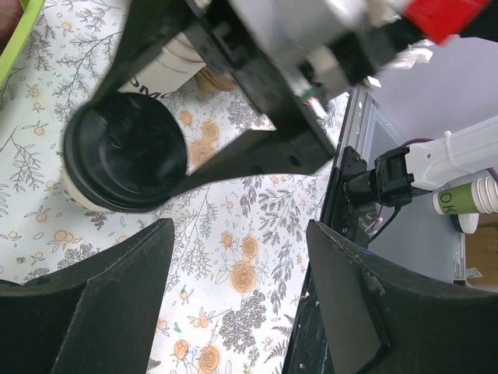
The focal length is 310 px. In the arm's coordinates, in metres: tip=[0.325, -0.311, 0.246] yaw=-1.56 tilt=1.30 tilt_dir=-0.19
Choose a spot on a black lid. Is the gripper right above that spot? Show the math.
Black lid: at (125, 148)
Going straight down, the gripper lands at: (116, 267)
Gap right in the image: about -0.041 m (measured parallel to the ground, though from here the point appears right of the landing spot)
Gap up in the image: about 0.064 m
Image right, in the arm's axes = (cos(yaw), sin(yaw)) = (cos(-1.56), sin(-1.56)) = (0.011, -1.000)
Image up, in the arm's axes = (-sin(yaw), cos(yaw)) = (1.000, 0.011)
Move = gap right * image right + gap up * image up = -0.041 * (0.011, -1.000) + 0.064 * (1.000, 0.011) = (0.064, 0.042) m
New position = tip + move = (0.325, -0.311) + (0.064, 0.042) = (0.389, -0.269) m
Distance to move = sqrt(0.064^2 + 0.042^2) = 0.077 m
Lined up (within 0.02 m)? 0.077 >= 0.02, so no
